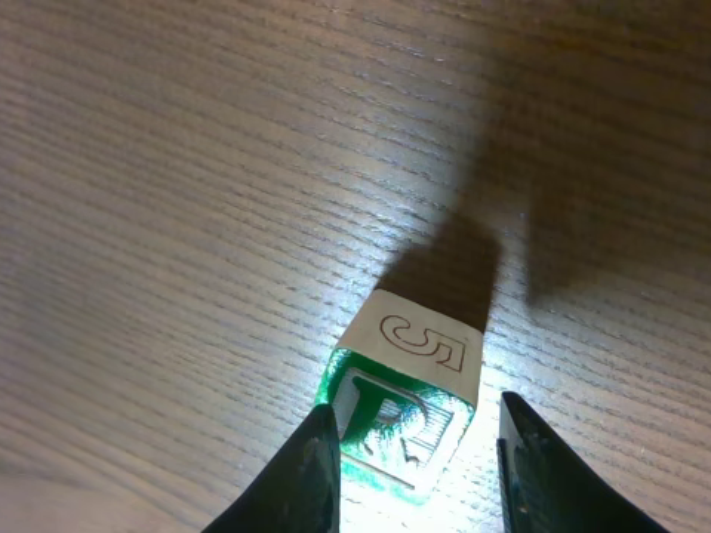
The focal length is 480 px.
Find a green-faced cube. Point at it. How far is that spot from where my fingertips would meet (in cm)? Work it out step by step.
Where the fingertips would meet: at (404, 440), depth ≈ 9.5 cm
Green-faced cube: at (399, 387), depth ≈ 9.3 cm
Ahead = object depth − fingertip depth = 9.3 − 9.5 = -0.2 cm
Right of the fingertips ≈ -0.1 cm
Down from the fingertips ≈ -1.1 cm
Total distance = √(ahead² + right² + down²) = √((-0.2)² + (-0.1)² + (-1.1)²) = 1.1 cm
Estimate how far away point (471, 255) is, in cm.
11.3
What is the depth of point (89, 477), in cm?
16.6
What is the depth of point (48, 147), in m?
0.127
